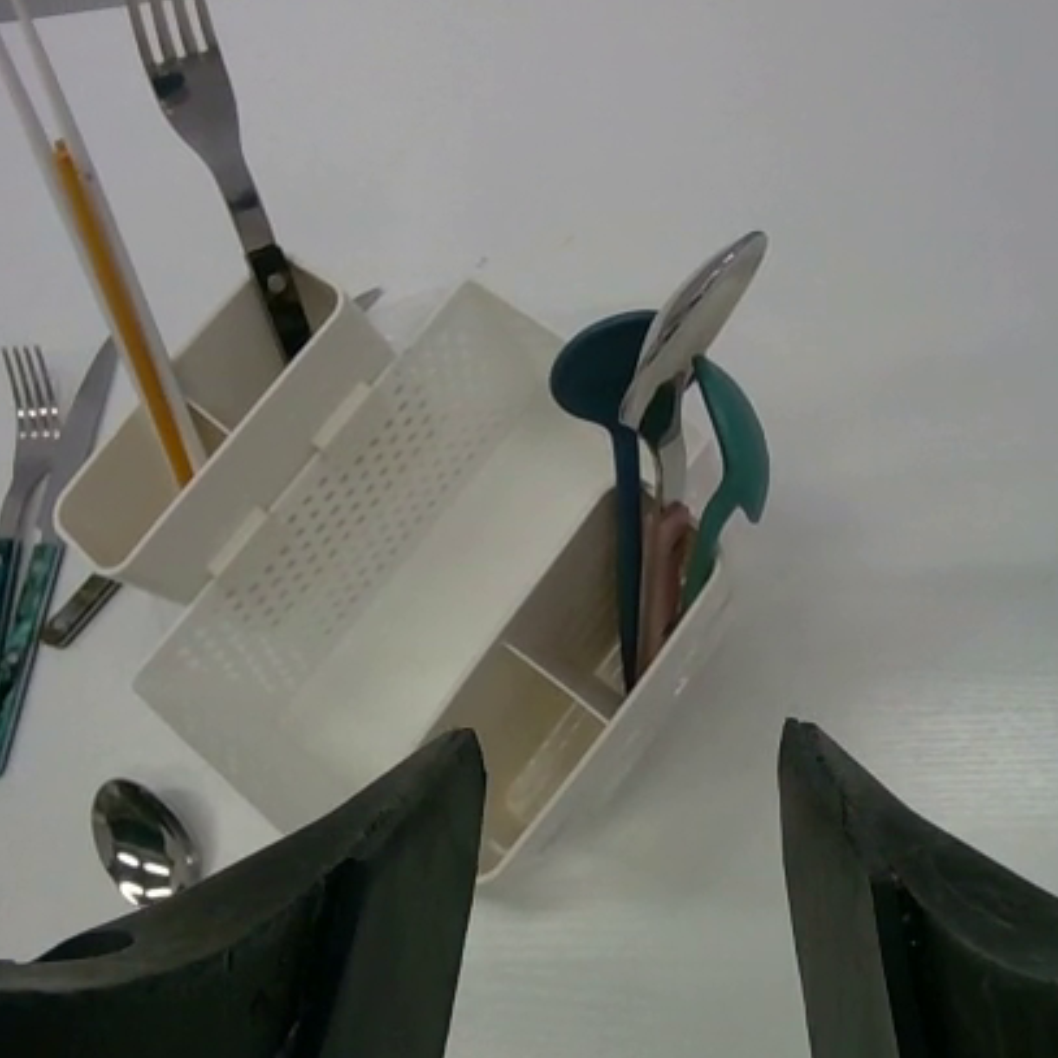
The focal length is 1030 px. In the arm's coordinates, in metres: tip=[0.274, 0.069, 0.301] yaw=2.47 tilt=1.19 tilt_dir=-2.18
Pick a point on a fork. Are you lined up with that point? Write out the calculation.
Fork: at (183, 61)
Spot straight below the gripper: (778, 870)
Offset right in the image: about -0.156 m
Offset up in the image: about 0.232 m
Image right, in the arm's axes = (cos(yaw), sin(yaw)) = (cos(2.47), sin(2.47)) = (-0.783, 0.622)
Image up, in the arm's axes = (-sin(yaw), cos(yaw)) = (-0.622, -0.783)
Move = offset right * image right + offset up * image up = -0.156 * (-0.783, 0.622) + 0.232 * (-0.622, -0.783) = (-0.022, -0.279) m
Target = tip + move = (0.274, 0.069) + (-0.022, -0.279) = (0.252, -0.210) m
Distance to move = sqrt((-0.022)^2 + (-0.279)^2) = 0.280 m
Lined up (within 0.02 m)? 0.280 >= 0.02, so no
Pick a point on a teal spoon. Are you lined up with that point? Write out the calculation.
Teal spoon: at (744, 490)
Spot straight below the gripper: (778, 870)
Offset right in the image: about 0.011 m (measured parallel to the ground, though from here the point appears left of the landing spot)
Offset up in the image: about 0.076 m
Image right, in the arm's axes = (cos(yaw), sin(yaw)) = (cos(2.47), sin(2.47)) = (-0.783, 0.622)
Image up, in the arm's axes = (-sin(yaw), cos(yaw)) = (-0.622, -0.783)
Move = offset right * image right + offset up * image up = 0.011 * (-0.783, 0.622) + 0.076 * (-0.622, -0.783) = (-0.056, -0.053) m
Target = tip + move = (0.274, 0.069) + (-0.056, -0.053) = (0.218, 0.016) m
Distance to move = sqrt((-0.056)^2 + (-0.053)^2) = 0.077 m
Lined up (within 0.02 m)? 0.077 >= 0.02, so no
